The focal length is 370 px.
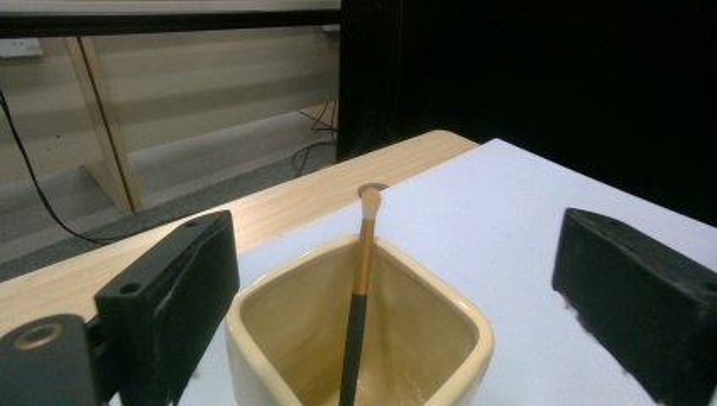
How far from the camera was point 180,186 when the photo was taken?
150.7 cm

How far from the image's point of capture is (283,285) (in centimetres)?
15.5

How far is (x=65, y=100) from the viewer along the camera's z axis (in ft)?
3.40

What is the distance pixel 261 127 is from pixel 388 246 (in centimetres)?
185.6

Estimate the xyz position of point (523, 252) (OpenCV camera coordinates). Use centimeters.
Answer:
(15.9, 4.9, 35.0)

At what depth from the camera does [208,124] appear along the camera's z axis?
140.2 cm

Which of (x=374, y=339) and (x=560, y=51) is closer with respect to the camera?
(x=374, y=339)

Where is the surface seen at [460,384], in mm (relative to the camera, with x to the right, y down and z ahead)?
(34, 60, 119)

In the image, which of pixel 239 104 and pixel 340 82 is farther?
pixel 239 104

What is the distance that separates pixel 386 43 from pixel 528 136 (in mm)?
591

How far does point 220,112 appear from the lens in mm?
1415

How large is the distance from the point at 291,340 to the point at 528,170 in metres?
0.43

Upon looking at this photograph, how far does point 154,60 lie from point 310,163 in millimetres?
831

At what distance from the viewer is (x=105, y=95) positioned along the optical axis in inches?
43.62

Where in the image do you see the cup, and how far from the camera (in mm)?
(394, 351), 192 mm

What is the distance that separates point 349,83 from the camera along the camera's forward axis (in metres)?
1.32

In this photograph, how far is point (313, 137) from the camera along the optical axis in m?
2.04

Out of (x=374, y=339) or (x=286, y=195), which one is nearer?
(x=374, y=339)
